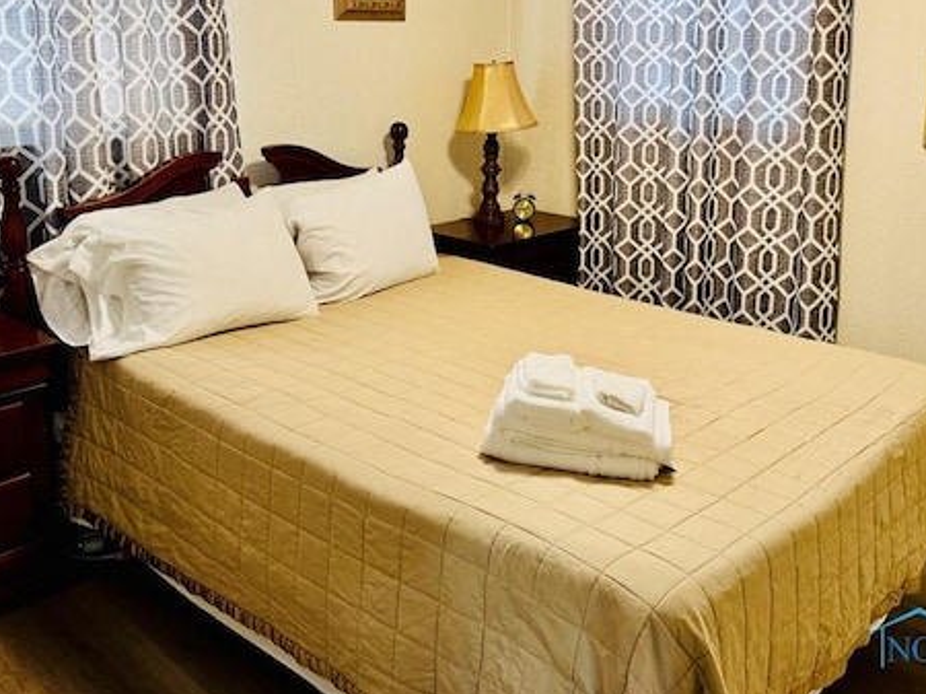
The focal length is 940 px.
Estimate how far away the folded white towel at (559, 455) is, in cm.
189.6
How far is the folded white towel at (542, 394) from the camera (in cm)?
192.0
